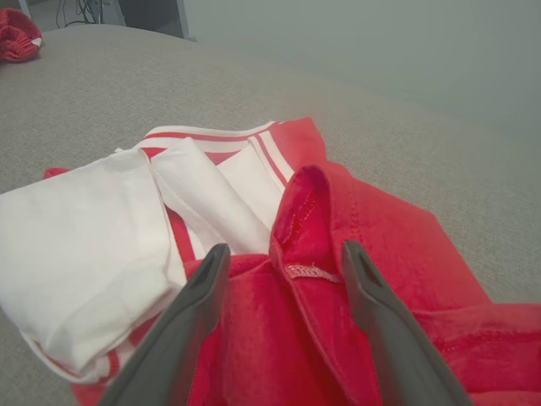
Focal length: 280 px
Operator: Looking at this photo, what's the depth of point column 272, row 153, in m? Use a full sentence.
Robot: The range from the camera to point column 272, row 153 is 0.198 metres.
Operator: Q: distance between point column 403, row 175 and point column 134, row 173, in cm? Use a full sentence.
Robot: Going straight from point column 403, row 175 to point column 134, row 173 covers 19.0 centimetres.
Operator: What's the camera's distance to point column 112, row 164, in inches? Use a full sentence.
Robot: Point column 112, row 164 sits 6.4 inches from the camera.
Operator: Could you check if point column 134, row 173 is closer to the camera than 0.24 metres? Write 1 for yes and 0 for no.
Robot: 1
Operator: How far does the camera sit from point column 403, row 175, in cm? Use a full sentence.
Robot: Point column 403, row 175 is at a depth of 21.6 centimetres.
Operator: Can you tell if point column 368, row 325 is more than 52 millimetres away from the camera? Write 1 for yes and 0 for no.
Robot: 1
